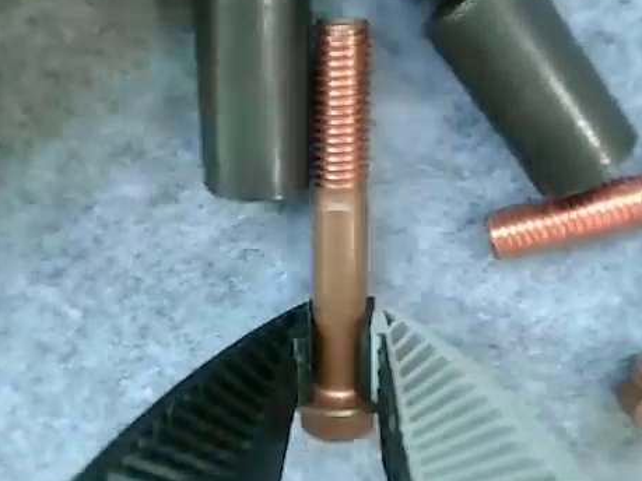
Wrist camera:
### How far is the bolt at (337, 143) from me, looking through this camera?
Roughly 10 centimeters.

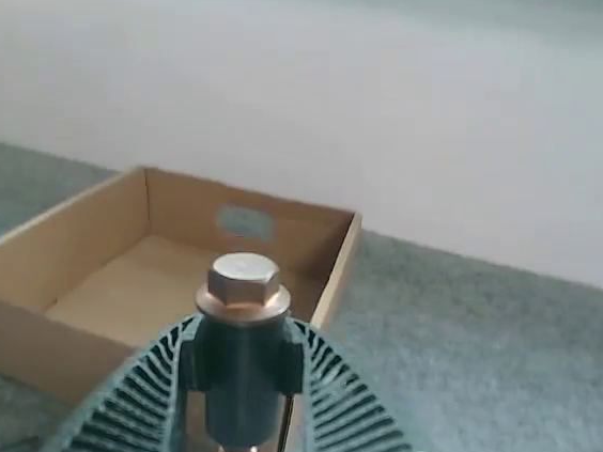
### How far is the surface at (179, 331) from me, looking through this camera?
Roughly 11 centimeters.

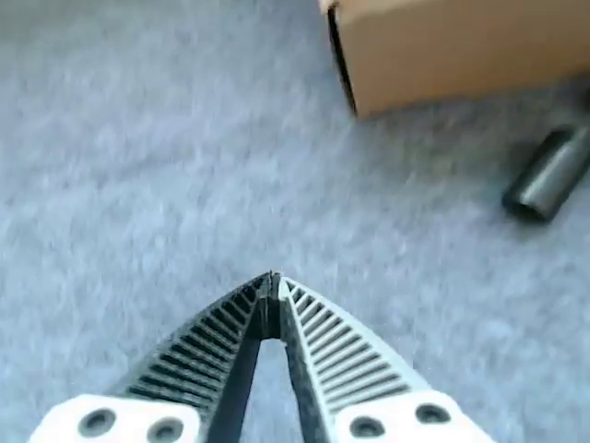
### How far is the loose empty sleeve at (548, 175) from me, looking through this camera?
Roughly 14 centimeters.

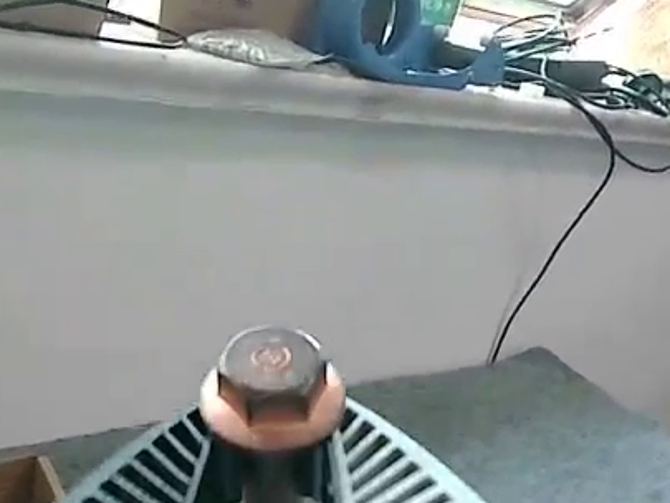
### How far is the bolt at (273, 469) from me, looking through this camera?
Roughly 11 centimeters.

